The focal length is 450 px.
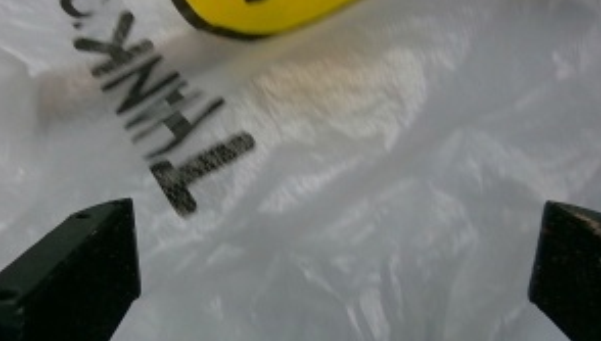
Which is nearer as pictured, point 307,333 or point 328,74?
point 307,333

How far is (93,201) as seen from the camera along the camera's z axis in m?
0.167

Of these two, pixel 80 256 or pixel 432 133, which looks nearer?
pixel 80 256

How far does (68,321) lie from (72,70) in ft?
0.557

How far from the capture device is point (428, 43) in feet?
0.672

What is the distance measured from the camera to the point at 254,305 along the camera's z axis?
5.69 inches

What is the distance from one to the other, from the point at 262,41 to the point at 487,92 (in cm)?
10.3

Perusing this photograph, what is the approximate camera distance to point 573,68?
0.196 m

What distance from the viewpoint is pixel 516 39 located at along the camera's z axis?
0.206 meters

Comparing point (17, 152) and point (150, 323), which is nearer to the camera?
point (150, 323)

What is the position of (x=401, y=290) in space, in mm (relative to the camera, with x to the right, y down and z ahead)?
(33, 39, 145)

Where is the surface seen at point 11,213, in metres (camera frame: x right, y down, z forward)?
(-0.110, 0.016, 0.165)

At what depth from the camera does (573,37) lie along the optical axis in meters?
0.206

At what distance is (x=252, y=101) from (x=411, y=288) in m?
0.100

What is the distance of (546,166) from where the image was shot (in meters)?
0.167

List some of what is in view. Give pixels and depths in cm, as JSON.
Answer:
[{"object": "bag", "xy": [287, 188], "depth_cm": 16.6}]

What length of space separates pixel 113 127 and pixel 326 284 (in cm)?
11.2

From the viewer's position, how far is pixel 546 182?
164 mm
